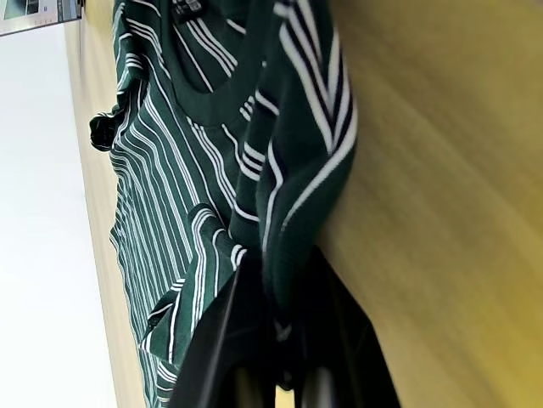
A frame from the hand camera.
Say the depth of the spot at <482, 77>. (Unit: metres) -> 0.061 metres
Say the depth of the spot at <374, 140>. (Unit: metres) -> 0.081 metres
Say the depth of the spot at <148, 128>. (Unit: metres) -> 0.214 metres
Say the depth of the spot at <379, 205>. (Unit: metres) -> 0.084 metres
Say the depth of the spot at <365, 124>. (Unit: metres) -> 0.080 metres
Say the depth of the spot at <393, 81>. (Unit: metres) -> 0.076 metres
